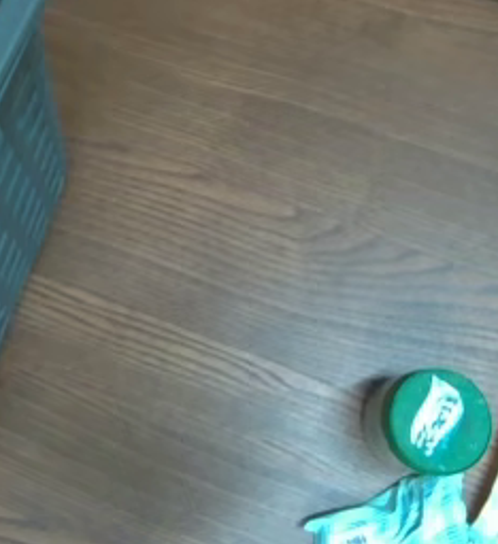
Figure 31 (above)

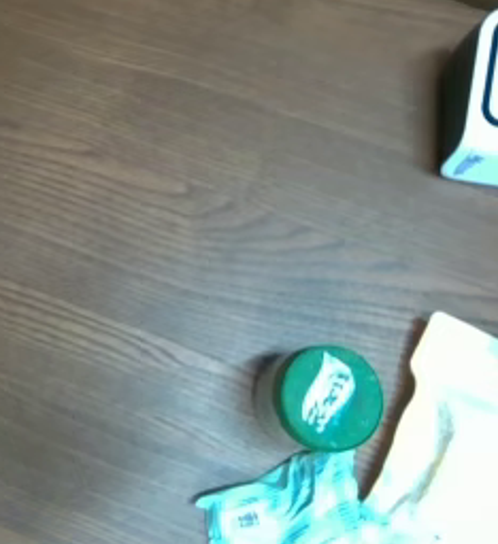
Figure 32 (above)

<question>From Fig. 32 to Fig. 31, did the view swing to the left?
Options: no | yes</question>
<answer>yes</answer>
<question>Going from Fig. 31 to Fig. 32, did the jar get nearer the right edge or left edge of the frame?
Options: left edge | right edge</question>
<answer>left edge</answer>
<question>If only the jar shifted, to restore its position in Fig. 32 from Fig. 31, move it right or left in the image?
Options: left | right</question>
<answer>left</answer>
